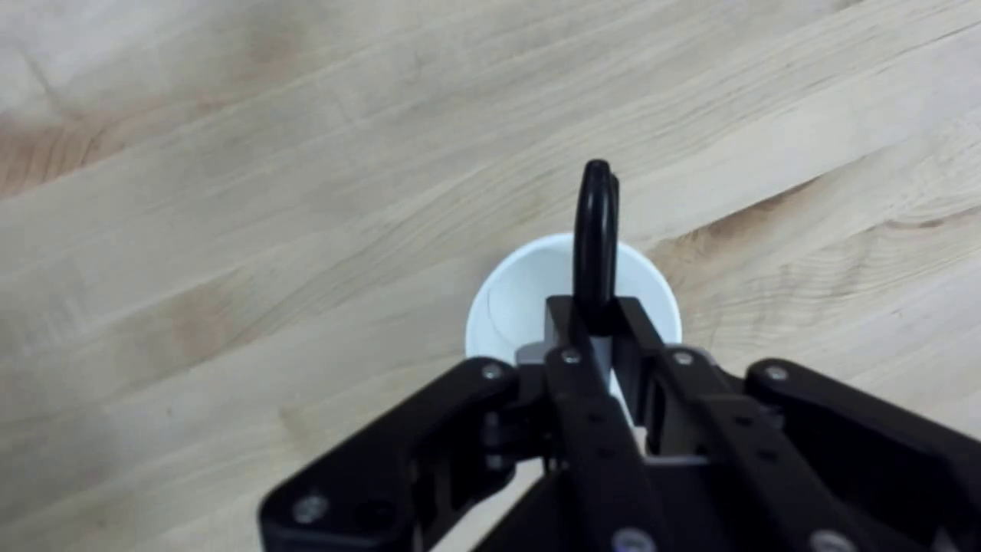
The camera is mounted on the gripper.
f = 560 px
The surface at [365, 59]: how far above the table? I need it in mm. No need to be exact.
0 millimeters
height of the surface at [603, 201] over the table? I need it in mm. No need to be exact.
169 millimeters
